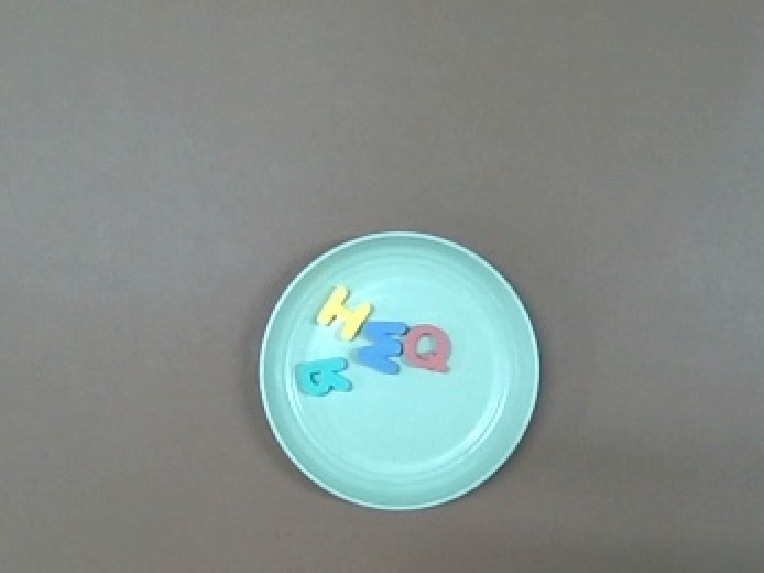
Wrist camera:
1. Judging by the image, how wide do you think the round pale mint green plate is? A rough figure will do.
20 cm.
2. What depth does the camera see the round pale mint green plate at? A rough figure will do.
64 cm.
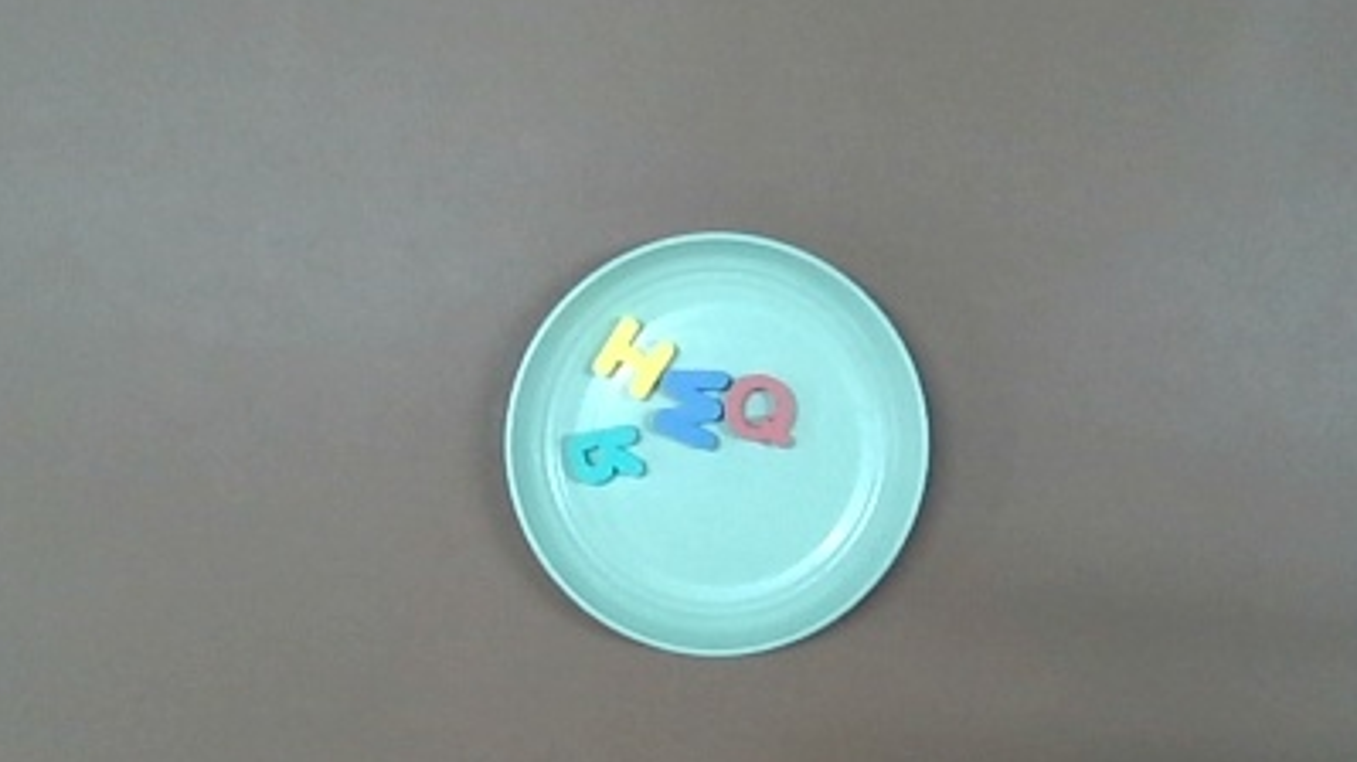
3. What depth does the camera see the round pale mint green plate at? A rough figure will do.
65 cm.
